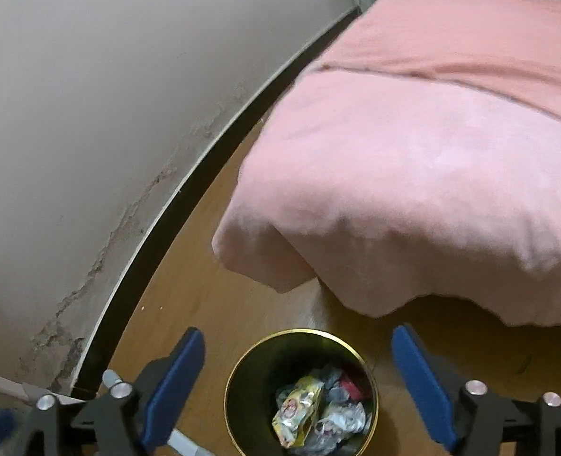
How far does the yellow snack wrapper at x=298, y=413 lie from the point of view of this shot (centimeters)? ~44.8 centimeters
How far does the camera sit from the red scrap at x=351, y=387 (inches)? ~18.3 inches
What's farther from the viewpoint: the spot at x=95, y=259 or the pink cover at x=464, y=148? the spot at x=95, y=259
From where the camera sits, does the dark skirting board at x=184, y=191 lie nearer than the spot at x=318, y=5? yes
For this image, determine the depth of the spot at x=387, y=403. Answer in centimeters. ~48.0 centimeters
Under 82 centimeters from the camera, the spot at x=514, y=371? yes
